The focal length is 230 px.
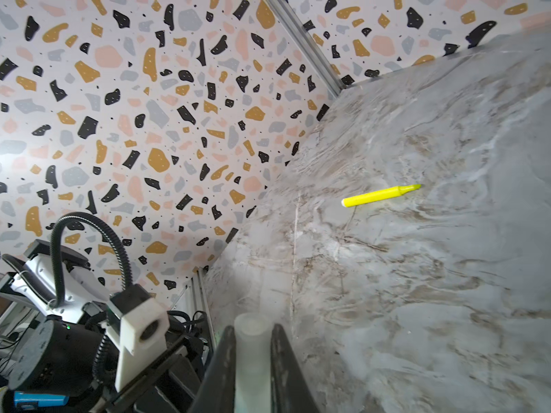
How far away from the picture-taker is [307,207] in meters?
0.529

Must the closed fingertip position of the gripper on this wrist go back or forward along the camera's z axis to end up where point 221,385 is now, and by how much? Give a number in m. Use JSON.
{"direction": "back", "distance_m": 0.032}

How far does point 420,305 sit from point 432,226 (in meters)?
0.096

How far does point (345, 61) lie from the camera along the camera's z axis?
2.309ft

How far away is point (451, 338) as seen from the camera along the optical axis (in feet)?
0.793

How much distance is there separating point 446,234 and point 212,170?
1.943 feet

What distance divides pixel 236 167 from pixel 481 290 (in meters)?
0.621

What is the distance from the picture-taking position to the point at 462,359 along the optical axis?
229mm

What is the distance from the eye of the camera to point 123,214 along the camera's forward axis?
0.637 m

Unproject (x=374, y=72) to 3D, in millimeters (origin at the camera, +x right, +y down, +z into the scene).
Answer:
(269, -348, 668)

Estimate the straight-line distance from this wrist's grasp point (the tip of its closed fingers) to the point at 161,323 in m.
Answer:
0.148

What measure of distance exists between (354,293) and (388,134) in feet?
0.998

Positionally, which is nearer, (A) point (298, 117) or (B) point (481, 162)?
(B) point (481, 162)

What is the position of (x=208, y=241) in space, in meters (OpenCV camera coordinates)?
(-0.226, 0.110, 0.753)

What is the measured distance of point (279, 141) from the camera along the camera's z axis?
0.774 meters

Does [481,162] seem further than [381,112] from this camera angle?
No

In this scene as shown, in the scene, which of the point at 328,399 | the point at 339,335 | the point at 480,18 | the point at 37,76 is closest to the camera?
the point at 328,399

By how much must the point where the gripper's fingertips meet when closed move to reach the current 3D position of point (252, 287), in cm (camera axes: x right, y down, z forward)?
(-4.3, 11.5, 41.0)

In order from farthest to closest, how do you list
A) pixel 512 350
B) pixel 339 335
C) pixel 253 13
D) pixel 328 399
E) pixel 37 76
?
pixel 253 13
pixel 37 76
pixel 339 335
pixel 328 399
pixel 512 350

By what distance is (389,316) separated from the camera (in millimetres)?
289

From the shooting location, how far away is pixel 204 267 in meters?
0.765

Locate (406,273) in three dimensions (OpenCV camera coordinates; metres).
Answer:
(0.159, 0.078, 0.304)

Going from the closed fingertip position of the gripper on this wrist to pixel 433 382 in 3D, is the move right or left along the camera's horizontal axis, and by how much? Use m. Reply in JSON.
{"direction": "right", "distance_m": 0.155}

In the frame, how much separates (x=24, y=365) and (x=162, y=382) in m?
0.134

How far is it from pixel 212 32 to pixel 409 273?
711mm

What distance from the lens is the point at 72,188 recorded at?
574 mm

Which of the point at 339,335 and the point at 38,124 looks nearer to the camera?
the point at 339,335
